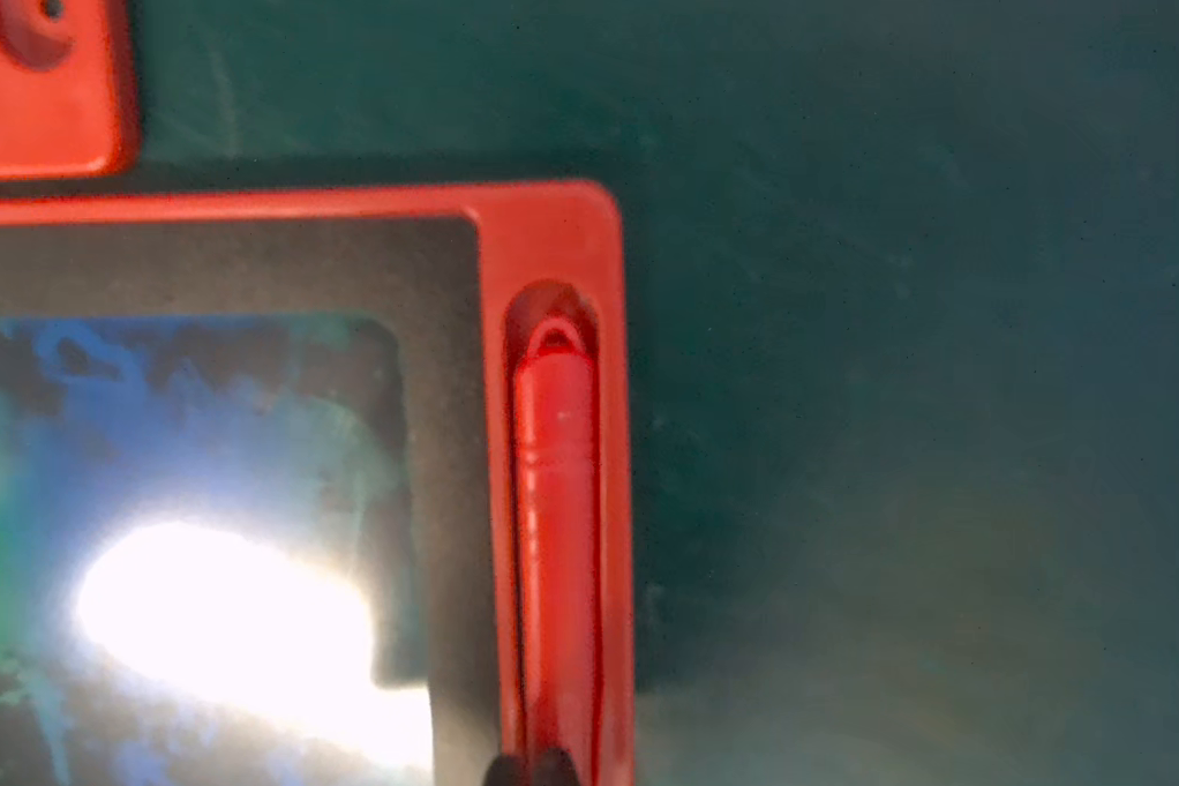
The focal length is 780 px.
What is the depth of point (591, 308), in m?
0.08
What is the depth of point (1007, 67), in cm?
7.8
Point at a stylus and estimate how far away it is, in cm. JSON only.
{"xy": [556, 534], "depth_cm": 8.2}
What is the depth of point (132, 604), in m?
0.09
